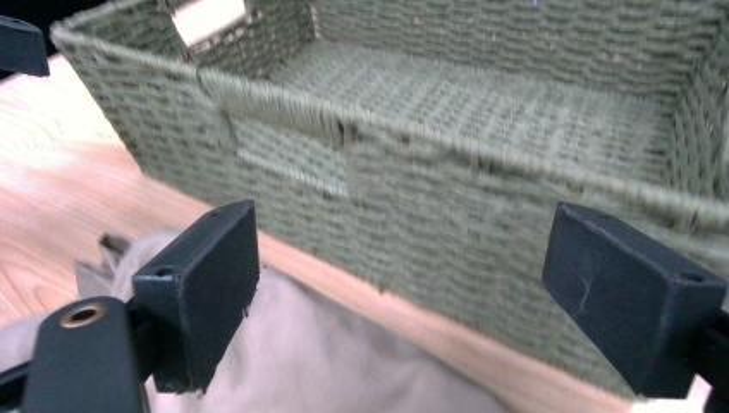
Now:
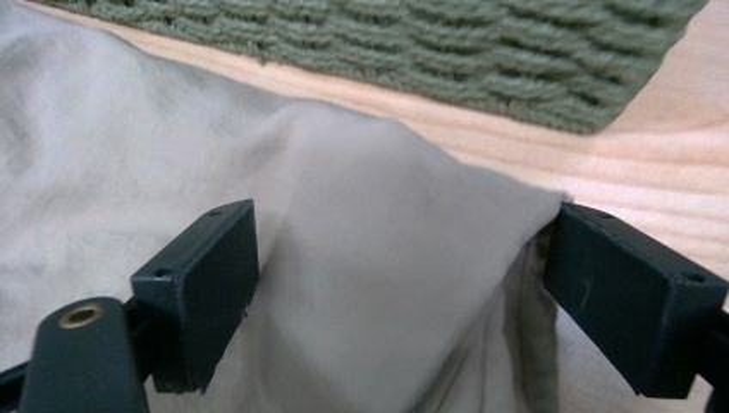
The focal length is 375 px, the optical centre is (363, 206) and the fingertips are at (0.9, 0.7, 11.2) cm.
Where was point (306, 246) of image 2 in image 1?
out of view
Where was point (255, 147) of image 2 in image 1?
[390, 393]
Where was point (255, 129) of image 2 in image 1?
[391, 379]
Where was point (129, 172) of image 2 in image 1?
[302, 395]
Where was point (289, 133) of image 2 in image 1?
[414, 384]
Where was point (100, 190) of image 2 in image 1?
[283, 402]
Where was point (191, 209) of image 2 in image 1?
out of view
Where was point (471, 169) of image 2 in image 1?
out of view
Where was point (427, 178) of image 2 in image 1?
out of view
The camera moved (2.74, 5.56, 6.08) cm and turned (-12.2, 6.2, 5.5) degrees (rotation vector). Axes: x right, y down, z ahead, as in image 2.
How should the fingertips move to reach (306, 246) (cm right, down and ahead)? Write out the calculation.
Same point in image 1: out of view, so can't triangulate
Depth ≈ 9.6 cm
Right of the camera = (x - centre x) * depth / focal length = (306 - 363) * 9.6 / 375 = -1.5 cm
Down from the camera = (y - centre y) * depth / focal length = (246 - 206) * 9.6 / 375 = 1.0 cm
From the fingertips = (right, down, depth) - fingertips = (-1.5, 1.0, 9.6) - (0.9, 0.7, 11.2) = (-2.4, 0.3, -1.6) cm
Between the fingers? maybe
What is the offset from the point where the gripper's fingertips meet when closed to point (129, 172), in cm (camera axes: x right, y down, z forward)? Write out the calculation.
Same point in image 1: (302, 395)
Lens distortion: small
Corrected for the turn = (302, 395) rotated by (12.2, -6.2, -5.5) degrees = (280, 312)
Parallax in x = 280 - 129 = 151 px
Pixels from centre = 280 - 363 = -83 px
Depth = (focal length * move right - pixels from centre * move ahead) / parallax = (375 * 2.74 - (-83) * 6.08) / 151 = (1027.5 - (-504.64)) / 151 = 1532.14 / 151 = 10.1 cm
Right of the camera = (x - centre x) * depth / focal length = (129 - 363) * 10.1 / 375 = -6.3 cm
Down from the camera = (y - centre y) * depth / focal length = (172 - 206) * 10.1 / 375 = -0.9 cm
From the fingertips = (right, down, depth) - fingertips = (-6.3, -0.9, 10.1) - (0.9, 0.7, 11.2) = (-7.2, -1.6, -1.1) cm
Between the fingers? no
